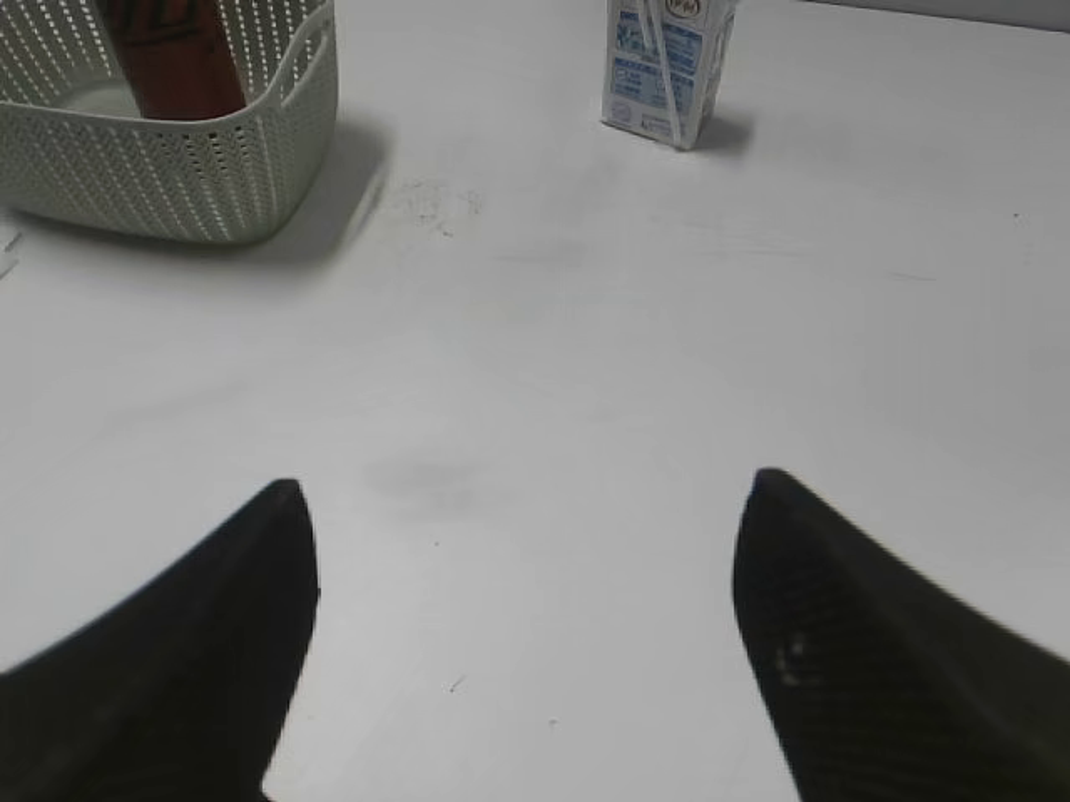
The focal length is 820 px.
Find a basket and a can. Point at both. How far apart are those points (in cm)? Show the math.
Basket: pixel (186, 157), depth ≈ 37.5 cm
Can: pixel (168, 60), depth ≈ 37.8 cm
Offset across the image ≈ 4.6 cm
Depth offset = 37.8 − 37.5 = 0.3 cm
Total distance = √(offset across the image² + depth offset²) = √(4.6² + 0.3²) = 4.6 cm
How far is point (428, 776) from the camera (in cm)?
28.6
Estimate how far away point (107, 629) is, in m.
0.080
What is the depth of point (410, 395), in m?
0.388
